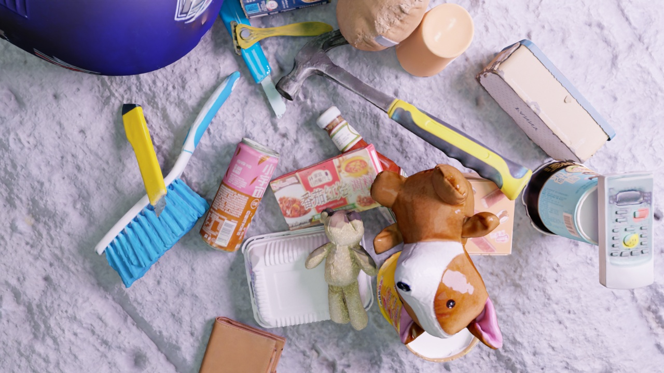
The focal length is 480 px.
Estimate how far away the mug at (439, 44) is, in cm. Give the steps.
Opposite edges: (405, 70), (466, 10)
Real size ≈ 10.4 cm
Size in the image = √((466 − 405)² + (70 − 10)²) = 86 px
Depth = focal length × real size ÷ size in the image = 480 × 10.4 ÷ 86 = 58.0 cm
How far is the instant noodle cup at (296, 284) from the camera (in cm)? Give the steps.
Opposite edges: (250, 298), (371, 277)
Real size ≈ 16.9 cm
Size in the image = √((371 − 250)² + (298 − 277)²) = 123 px
Depth = focal length × real size ÷ size in the image = 480 × 16.9 ÷ 123 = 66.0 cm
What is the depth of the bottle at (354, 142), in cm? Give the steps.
Opposite edges: (318, 116), (394, 221)
Real size ≈ 17.2 cm
Size in the image = √((394 − 318)² + (221 − 116)²) = 130 px
Depth = focal length × real size ÷ size in the image = 480 × 17.2 ÷ 130 = 63.5 cm
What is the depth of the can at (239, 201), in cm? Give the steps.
Opposite edges: (262, 144), (215, 248)
Real size ≈ 15.2 cm
Size in the image = √((262 − 215)² + (248 − 144)²) = 114 px
Depth = focal length × real size ÷ size in the image = 480 × 15.2 ÷ 114 = 64.0 cm
